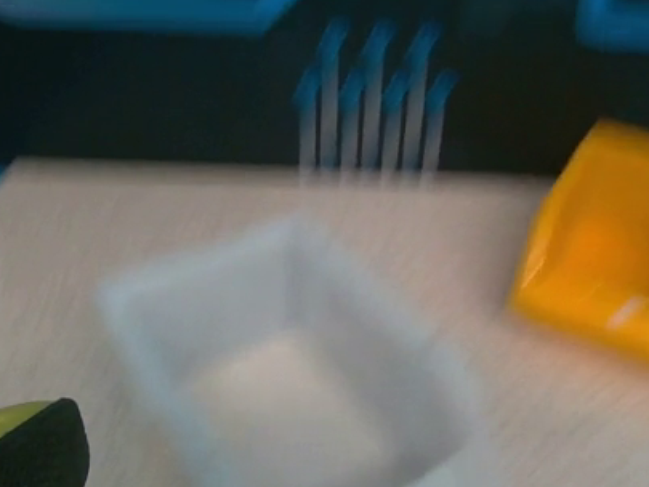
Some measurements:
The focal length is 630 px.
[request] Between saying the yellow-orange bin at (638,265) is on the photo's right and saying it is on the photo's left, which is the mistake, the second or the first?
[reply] The second.
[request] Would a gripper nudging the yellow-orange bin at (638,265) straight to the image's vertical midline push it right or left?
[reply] Left.
